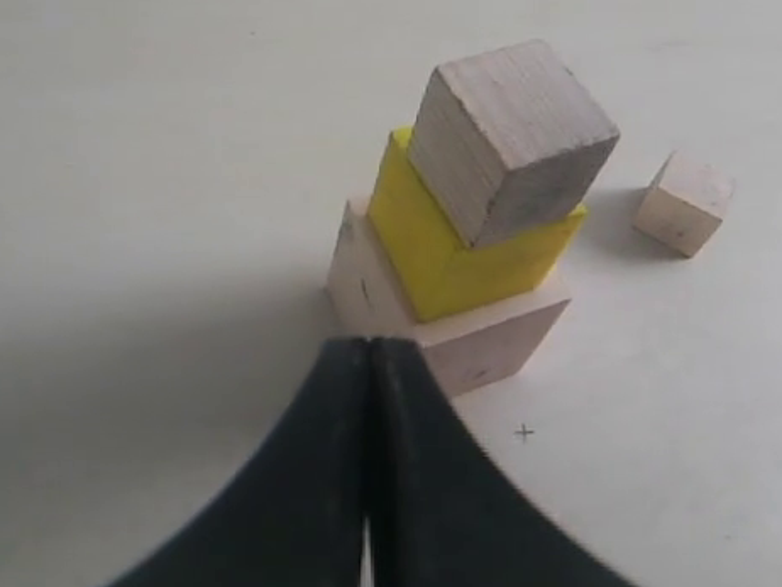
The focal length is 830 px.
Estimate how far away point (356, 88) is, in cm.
54.5
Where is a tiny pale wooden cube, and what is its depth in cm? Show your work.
Position in the image: (688, 195)
Edge pixels: (663, 243), (708, 164)
Size in the image = √((708 − 663)² + (243 − 164)²) = 91 px
Physical size ≈ 5.4 cm
Distance = focal length × physical size ÷ size in the image = 830 × 5.4 ÷ 91 = 49.3 cm
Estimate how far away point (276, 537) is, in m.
0.069
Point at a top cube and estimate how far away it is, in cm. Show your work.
Position in the image: (512, 144)
Edge pixels: (431, 189), (581, 88)
Size in the image = √((581 − 431)² + (189 − 88)²) = 181 px
Physical size ≈ 6.5 cm
Distance = focal length × physical size ÷ size in the image = 830 × 6.5 ÷ 181 = 29.8 cm
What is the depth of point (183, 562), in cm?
6.5
